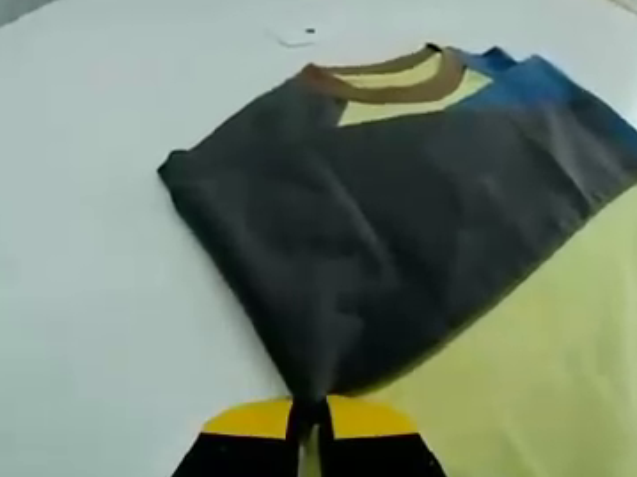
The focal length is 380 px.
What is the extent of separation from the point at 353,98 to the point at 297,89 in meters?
0.038

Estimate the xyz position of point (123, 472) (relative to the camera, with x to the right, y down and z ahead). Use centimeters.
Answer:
(-7.1, 8.7, 10.5)

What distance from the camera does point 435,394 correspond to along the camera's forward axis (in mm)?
126

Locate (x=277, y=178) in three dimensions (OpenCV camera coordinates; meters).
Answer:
(-0.020, -0.030, 0.186)

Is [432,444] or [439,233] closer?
[432,444]

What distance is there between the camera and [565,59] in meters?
0.329

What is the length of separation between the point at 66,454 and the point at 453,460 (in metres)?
0.147

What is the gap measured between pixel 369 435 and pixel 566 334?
114mm

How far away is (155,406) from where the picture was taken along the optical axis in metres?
0.123

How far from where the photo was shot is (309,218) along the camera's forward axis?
0.555 feet

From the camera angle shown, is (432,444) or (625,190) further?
(625,190)

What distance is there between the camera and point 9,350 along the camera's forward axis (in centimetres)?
12.8

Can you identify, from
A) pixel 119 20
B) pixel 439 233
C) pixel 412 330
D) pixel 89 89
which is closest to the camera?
pixel 412 330

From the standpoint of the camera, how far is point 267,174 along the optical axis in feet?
0.617

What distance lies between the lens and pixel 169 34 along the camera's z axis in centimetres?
32.4

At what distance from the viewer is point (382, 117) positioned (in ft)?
0.723

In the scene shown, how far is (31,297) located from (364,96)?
23.0 centimetres

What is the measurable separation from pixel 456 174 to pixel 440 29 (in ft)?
0.795

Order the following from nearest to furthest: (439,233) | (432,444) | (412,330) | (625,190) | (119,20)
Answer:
(432,444)
(412,330)
(439,233)
(625,190)
(119,20)

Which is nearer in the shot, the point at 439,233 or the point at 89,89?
the point at 439,233

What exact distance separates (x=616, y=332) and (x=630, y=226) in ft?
0.278

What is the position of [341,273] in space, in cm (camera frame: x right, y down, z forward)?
(0.9, 1.4, 15.0)

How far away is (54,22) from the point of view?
1.390 ft
